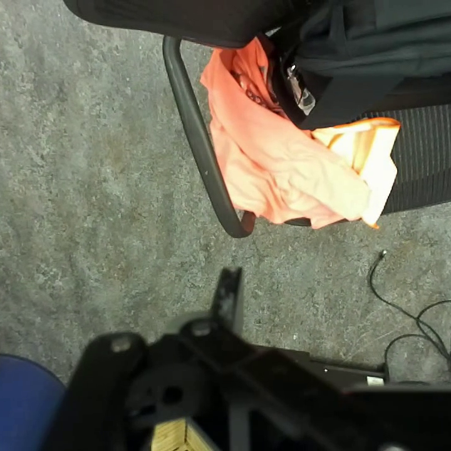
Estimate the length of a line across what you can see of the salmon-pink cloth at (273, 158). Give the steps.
Actual size: about 39.4 cm
Endpoints: (205, 68), (323, 225)
Size in pixels = sqrt((323 - 205)^2 + (225 - 68)^2) = 196 px
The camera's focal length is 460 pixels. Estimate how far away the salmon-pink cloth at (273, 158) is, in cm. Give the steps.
Depth = focal length * actual size / size in pixels = 460 * 39.4 / 196 = 92.5 cm
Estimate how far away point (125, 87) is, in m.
1.36
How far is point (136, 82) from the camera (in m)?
1.35
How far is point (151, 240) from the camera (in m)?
1.64
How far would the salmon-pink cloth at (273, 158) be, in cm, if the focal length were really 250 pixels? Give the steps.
Depth = focal length * actual size / size in pixels = 250 * 39.4 / 196 = 50.3 cm
